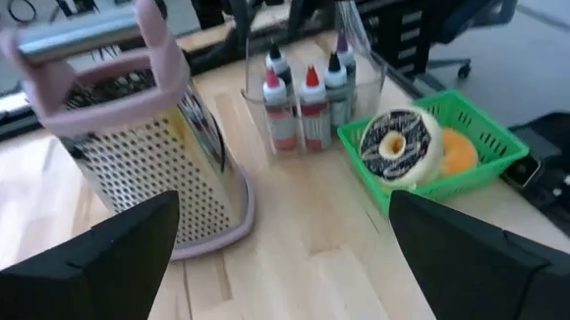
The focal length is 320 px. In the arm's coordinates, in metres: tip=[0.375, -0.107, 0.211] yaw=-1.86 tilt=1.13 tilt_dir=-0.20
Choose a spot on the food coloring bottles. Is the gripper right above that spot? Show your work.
Food coloring bottles: pixel (305, 104)
Going straight down, the gripper lands: below the picture
Offset right in the picture ~ 0.015 m
Offset up in the picture ~ 0.236 m
Picture right, in the arm's axes = (cos(yaw), sin(yaw)) = (cos(-1.86), sin(-1.86)) = (-0.285, -0.958)
Picture up, in the arm's axes = (-sin(yaw), cos(yaw)) = (0.958, -0.285)
Move = offset right * picture right + offset up * picture up = 0.015 * (-0.285, -0.958) + 0.236 * (0.958, -0.285) = (0.222, -0.082) m
Goal = tip + move = (0.375, -0.107) + (0.222, -0.082) = (0.597, -0.189) m
Distance to move = sqrt(0.222**2 + (-0.082)**2) = 0.237 m
Lined up (within 0.02 m)? 0.237 >= 0.02, so no
